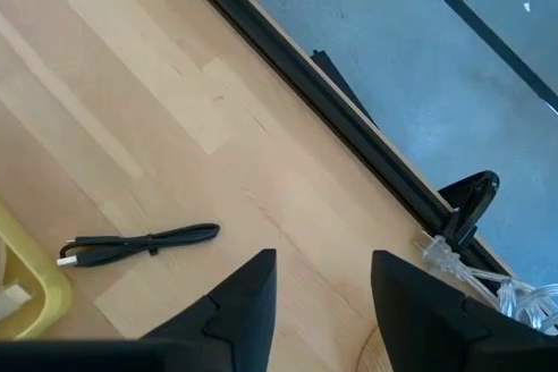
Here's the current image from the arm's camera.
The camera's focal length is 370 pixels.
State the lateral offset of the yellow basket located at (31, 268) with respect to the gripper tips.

Left 16.1 cm

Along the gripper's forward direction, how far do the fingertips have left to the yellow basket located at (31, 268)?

8.7 cm

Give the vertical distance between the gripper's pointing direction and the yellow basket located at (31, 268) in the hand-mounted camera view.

Down 5.4 cm

